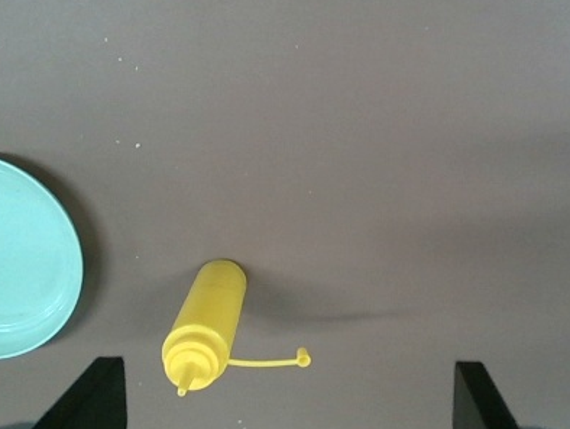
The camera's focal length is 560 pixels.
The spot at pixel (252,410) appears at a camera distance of 592 millimetres.
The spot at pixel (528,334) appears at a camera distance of 545 millimetres.
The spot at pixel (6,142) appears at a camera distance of 527 millimetres.
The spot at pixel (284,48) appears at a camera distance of 482 millimetres.
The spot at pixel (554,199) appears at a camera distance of 503 millimetres.
